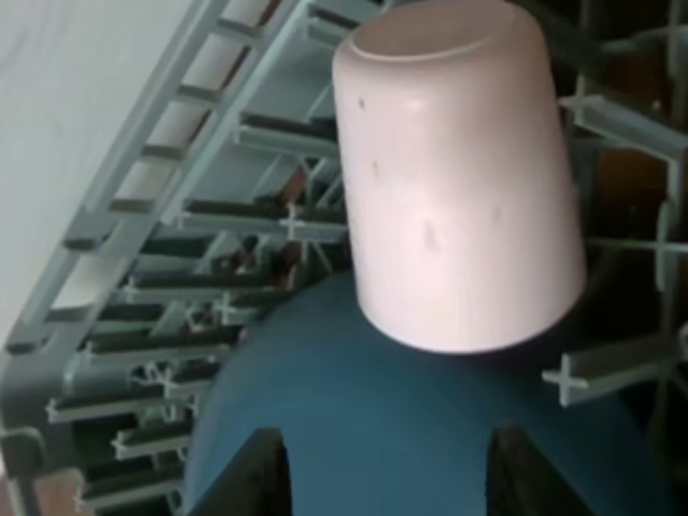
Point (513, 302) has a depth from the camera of 19 centimeters.
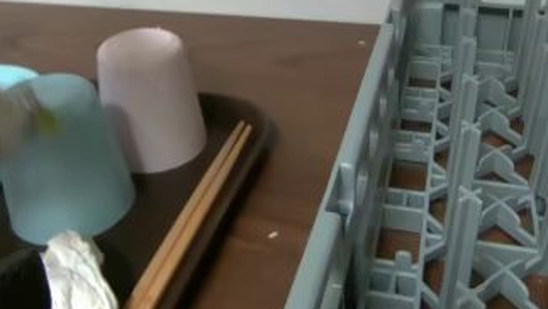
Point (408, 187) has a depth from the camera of 36 centimeters.
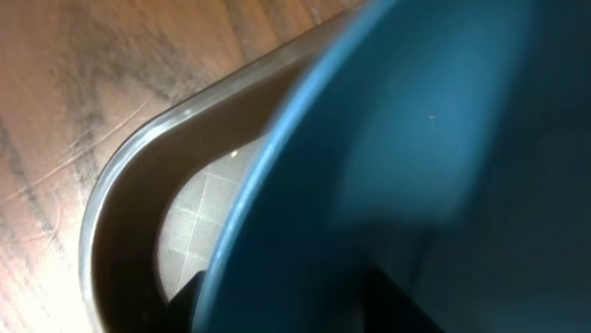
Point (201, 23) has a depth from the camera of 10 centimeters.
